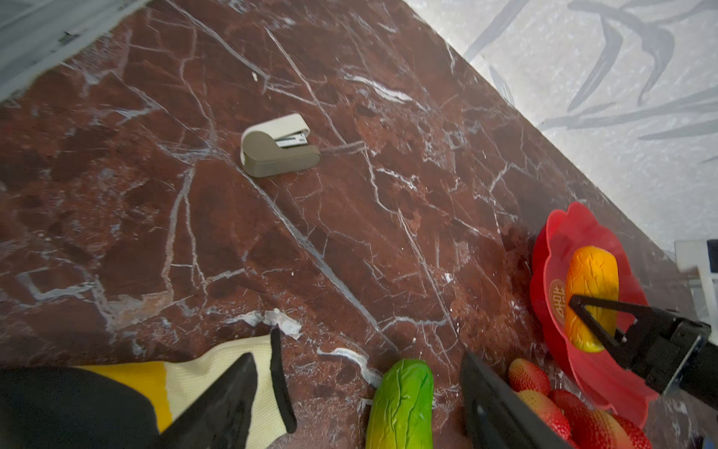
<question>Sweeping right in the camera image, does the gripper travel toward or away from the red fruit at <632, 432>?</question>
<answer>Toward.</answer>
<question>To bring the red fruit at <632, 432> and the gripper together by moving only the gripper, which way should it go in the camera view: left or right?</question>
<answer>Right.</answer>
